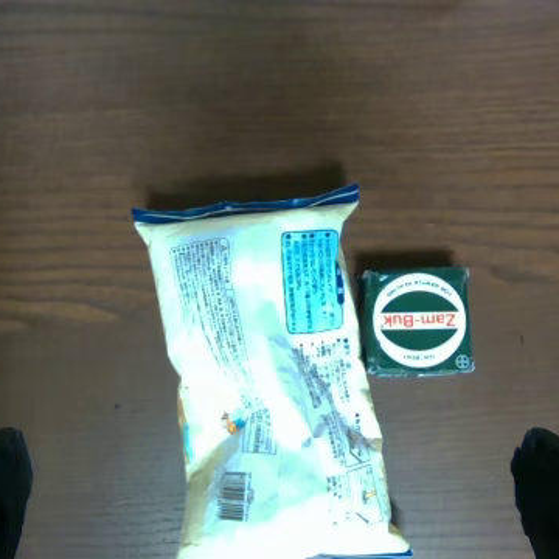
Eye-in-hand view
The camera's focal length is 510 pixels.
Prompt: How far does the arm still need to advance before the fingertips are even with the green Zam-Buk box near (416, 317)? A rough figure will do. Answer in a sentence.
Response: Moving straight along its axis, the tool tip reaches the level of the green Zam-Buk box near (416, 317) after 19 centimeters.

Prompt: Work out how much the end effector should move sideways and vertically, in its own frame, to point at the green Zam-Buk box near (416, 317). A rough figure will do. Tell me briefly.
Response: Shift 9 centimeters to the right and 8 centimeters down.

